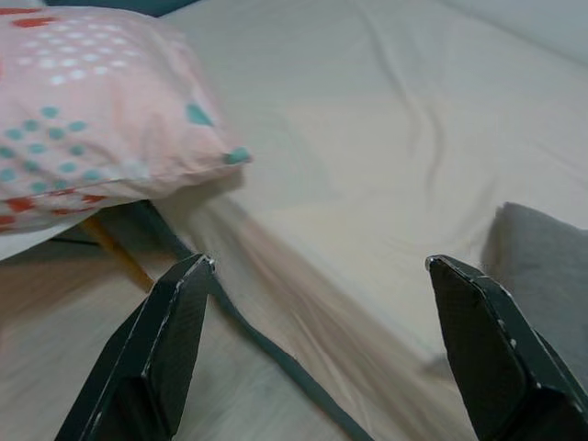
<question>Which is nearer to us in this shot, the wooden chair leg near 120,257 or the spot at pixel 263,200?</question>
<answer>spot at pixel 263,200</answer>
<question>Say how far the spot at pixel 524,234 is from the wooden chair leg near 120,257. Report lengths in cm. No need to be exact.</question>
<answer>74</answer>
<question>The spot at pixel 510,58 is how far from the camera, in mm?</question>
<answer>863</answer>
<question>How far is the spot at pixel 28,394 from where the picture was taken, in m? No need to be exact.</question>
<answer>0.79</answer>
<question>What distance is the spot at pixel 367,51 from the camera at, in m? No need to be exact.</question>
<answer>0.82</answer>
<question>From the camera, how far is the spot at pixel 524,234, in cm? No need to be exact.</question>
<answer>47</answer>
